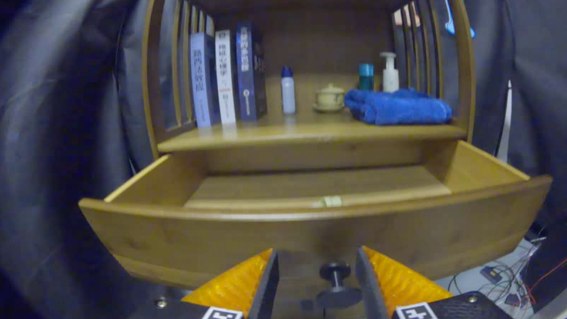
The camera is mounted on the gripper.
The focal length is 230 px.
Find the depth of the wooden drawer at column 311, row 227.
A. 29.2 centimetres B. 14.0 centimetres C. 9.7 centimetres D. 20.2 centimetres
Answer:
B
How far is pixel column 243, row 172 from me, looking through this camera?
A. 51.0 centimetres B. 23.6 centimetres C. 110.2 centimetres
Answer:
A
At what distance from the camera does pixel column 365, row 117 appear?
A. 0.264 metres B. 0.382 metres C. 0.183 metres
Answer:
B
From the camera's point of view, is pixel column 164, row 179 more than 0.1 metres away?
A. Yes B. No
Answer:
A
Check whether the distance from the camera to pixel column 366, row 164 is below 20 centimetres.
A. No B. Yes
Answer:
A
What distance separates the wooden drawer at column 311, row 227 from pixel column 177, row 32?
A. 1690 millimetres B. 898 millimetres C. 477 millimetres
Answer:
C
